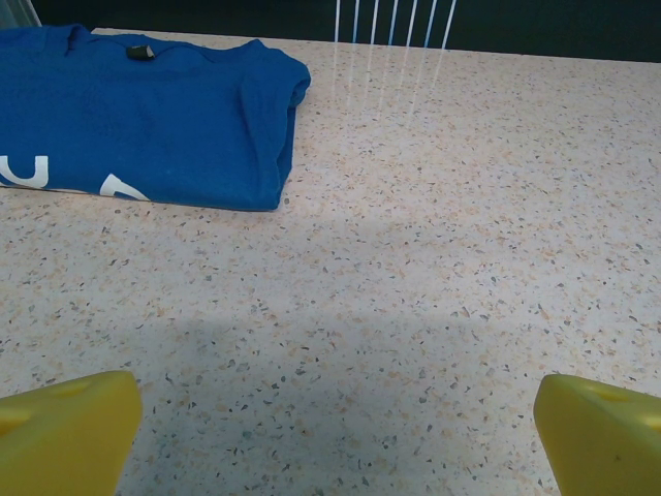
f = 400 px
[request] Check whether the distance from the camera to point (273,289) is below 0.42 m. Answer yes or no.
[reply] yes
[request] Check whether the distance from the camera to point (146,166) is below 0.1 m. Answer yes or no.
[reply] no
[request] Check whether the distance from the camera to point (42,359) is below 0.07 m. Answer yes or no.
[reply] no
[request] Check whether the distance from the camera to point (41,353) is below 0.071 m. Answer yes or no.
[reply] no
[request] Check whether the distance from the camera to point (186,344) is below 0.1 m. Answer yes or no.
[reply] no
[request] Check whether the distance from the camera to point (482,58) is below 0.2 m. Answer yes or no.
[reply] no
